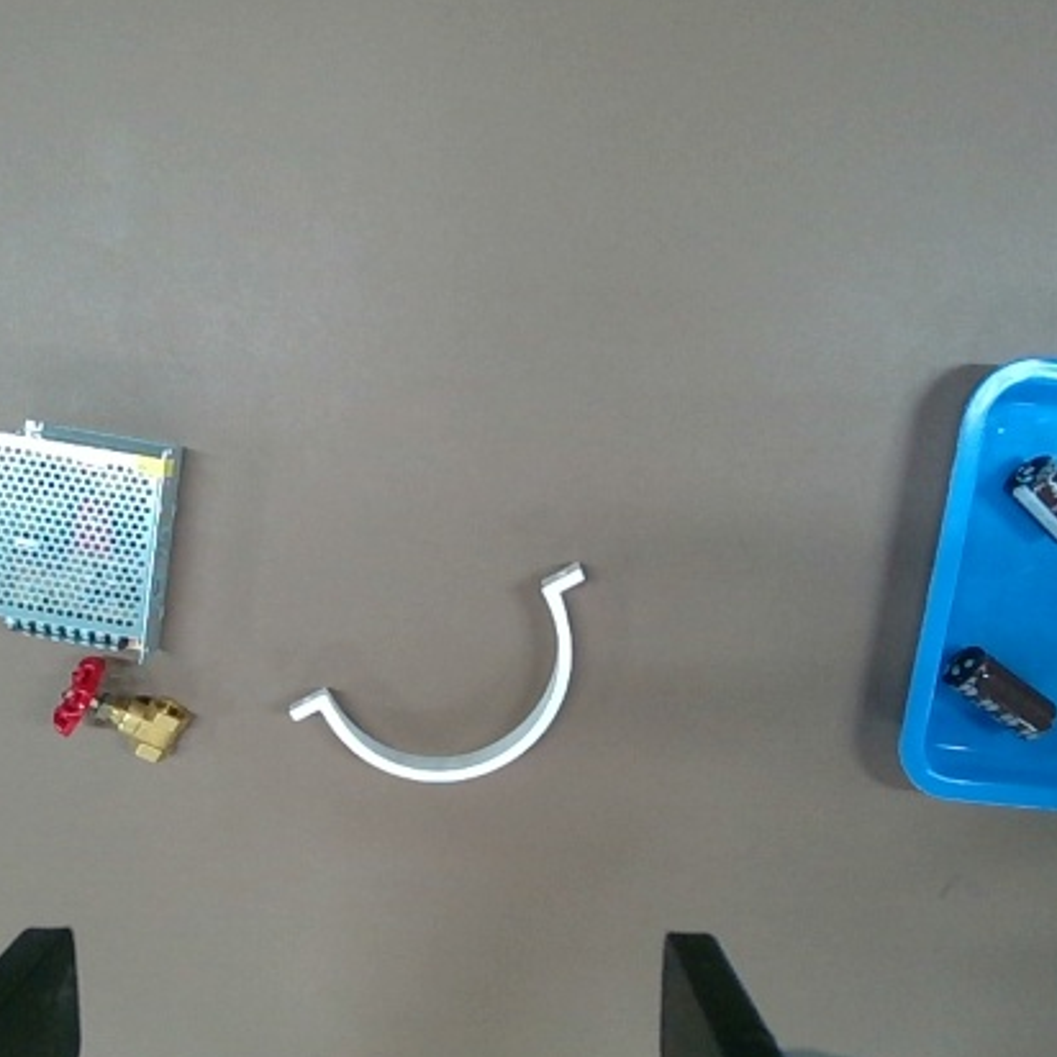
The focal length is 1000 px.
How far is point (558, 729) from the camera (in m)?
0.633
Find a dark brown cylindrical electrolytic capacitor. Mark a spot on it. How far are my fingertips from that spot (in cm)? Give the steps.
Where the fingertips would meet: pixel (369, 987), depth ~ 16.4 cm
Dark brown cylindrical electrolytic capacitor: pixel (973, 676), depth ~ 58.7 cm
Ahead = object depth - fingertip depth = 58.7 - 16.4 = 42.3 cm
Right of the fingertips ~ 33.2 cm
Down from the fingertips ~ -2.4 cm
Straight-line distance = sqrt(ahead**2 + right**2 + down**2) = sqrt(42.3**2 + 33.2**2 + (-2.4)**2) = 53.8 cm
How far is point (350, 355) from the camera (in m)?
0.591
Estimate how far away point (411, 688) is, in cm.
63.1
